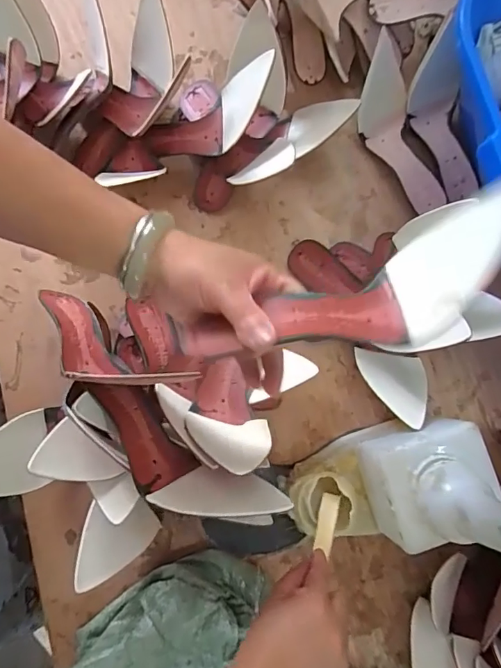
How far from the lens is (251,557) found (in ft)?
1.790

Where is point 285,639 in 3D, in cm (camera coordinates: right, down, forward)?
(2.7, 23.3, 35.6)

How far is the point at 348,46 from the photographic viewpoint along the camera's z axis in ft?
1.974

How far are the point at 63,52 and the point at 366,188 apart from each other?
0.462 metres

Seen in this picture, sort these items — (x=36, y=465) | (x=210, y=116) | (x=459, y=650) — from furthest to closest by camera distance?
(x=210, y=116), (x=459, y=650), (x=36, y=465)

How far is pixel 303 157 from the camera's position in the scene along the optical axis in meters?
0.602

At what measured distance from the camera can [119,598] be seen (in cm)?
52.4

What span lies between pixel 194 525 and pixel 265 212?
40.6 centimetres

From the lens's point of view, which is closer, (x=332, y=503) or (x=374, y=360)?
(x=332, y=503)

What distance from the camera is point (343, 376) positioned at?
574 millimetres

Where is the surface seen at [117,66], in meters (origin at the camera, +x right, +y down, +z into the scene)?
(-0.195, -0.392, 0.642)

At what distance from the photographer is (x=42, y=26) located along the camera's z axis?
0.575 metres

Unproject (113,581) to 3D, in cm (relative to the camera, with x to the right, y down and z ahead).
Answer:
(-15.8, 28.5, 53.6)

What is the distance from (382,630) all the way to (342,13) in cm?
76.8

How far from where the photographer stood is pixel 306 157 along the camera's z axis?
604 mm

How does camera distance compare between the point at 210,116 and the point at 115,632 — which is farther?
the point at 210,116

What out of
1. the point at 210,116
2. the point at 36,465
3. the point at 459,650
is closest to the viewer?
the point at 36,465

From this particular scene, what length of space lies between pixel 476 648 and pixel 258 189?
0.583 metres

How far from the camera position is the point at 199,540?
1.803 feet

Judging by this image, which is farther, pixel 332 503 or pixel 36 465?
pixel 332 503

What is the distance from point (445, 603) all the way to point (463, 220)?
44.3 cm

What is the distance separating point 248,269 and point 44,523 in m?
0.422

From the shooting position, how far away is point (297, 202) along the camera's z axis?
0.602m
